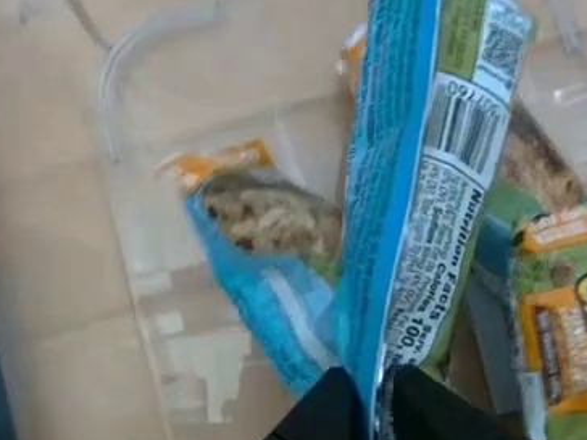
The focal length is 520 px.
**Question:** the move, not forward, that aims the claw at the blue bar at x=421, y=207? Reply in plain English.
**Answer:** Just 1.0 cm to the right and 3.6 cm up.

**Question:** How far does the arm still need to advance before the fingertips are even with the blue bar at x=421, y=207? Reply in plain English.
**Answer:** 0.6 cm in the pointing direction.

